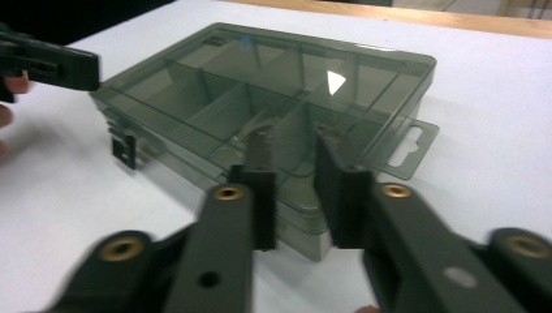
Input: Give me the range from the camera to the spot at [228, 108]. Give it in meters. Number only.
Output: 0.18
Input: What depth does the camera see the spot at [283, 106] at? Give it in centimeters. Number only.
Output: 17
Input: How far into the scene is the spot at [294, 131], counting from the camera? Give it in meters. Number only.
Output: 0.16
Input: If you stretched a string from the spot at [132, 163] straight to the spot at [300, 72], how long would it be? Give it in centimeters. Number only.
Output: 14
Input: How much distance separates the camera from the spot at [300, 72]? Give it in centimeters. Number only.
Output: 23
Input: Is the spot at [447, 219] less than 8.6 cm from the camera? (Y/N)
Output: N
